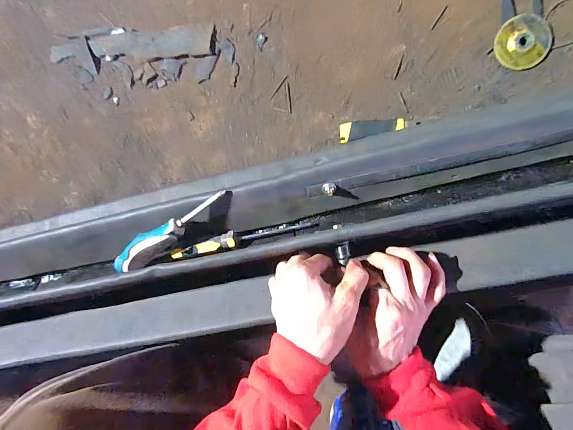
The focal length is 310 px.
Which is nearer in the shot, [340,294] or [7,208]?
[340,294]

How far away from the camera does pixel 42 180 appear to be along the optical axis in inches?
28.78

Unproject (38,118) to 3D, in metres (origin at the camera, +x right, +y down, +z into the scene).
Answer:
(-0.576, -0.224, 0.716)

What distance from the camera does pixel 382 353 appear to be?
28.2 cm

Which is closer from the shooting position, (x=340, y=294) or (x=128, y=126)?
(x=340, y=294)

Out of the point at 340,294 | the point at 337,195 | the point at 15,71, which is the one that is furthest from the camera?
the point at 15,71

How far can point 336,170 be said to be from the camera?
1.152 feet

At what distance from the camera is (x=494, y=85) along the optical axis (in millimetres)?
588

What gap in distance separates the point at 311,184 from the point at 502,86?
49.4 centimetres

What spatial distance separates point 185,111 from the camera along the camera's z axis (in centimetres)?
66.7

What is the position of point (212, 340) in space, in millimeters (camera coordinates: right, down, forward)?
(-92, 157, 384)

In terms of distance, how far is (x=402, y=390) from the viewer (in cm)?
28.7

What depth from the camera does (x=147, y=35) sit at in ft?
2.121

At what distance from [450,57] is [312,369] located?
62.7 centimetres

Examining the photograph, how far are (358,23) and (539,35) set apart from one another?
1.072 ft

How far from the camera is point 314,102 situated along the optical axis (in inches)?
24.95

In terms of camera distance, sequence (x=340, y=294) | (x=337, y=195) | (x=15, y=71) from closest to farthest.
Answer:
(x=340, y=294) → (x=337, y=195) → (x=15, y=71)

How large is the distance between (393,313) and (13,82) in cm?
94.2

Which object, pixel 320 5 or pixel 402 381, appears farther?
pixel 320 5

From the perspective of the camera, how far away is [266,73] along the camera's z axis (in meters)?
0.643

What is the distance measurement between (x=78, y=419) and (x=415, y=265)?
32.4cm

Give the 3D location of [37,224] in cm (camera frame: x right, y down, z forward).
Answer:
(-39.1, 1.4, 48.4)

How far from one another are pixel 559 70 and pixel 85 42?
0.962 m
